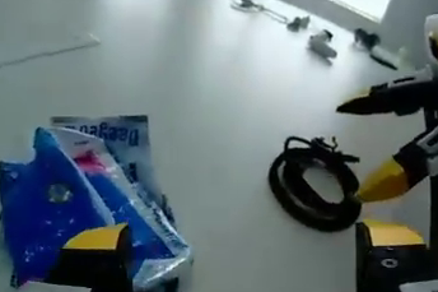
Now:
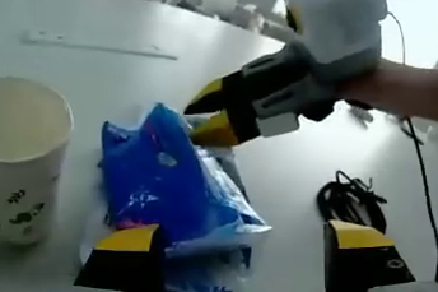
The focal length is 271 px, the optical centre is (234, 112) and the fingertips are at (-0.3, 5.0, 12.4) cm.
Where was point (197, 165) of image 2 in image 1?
[88, 193]
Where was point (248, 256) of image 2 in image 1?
[174, 289]
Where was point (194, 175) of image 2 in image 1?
[87, 206]
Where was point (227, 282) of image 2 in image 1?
out of view
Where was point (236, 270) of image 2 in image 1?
out of view
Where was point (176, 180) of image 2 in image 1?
[72, 217]
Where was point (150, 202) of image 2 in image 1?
[44, 253]
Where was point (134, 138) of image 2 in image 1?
[26, 174]
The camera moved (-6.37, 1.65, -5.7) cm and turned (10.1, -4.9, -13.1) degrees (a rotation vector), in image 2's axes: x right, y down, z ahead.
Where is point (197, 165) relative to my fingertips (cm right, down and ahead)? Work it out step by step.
Match in image 1: (88, 193)
Lens distortion: too large to triangulate
Depth: about 20.7 cm
Right of the camera = (x - centre x) * depth / focal length = (197 - 234) * 20.7 / 271 = -2.8 cm
Down from the camera = (y - centre y) * depth / focal length = (165 - 112) * 20.7 / 271 = 4.0 cm
From the fingertips = (right, down, depth) - fingertips = (-2.8, 4.0, 20.7) - (-0.3, 5.0, 12.4) = (-2.5, -1.0, 8.3) cm
If I closed now, would that point be between the fingertips? no
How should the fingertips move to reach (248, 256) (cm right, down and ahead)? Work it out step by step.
Match in image 1: (174, 289)
Lens distortion: too large to triangulate
Depth: about 18.3 cm
Right of the camera: about 1.1 cm
Down from the camera: about 10.9 cm
From the fingertips = (right, down, depth) - fingertips = (1.1, 10.9, 18.3) - (-0.3, 5.0, 12.4) = (1.4, 5.9, 5.9) cm
If I closed now, would that point be between the fingertips? no
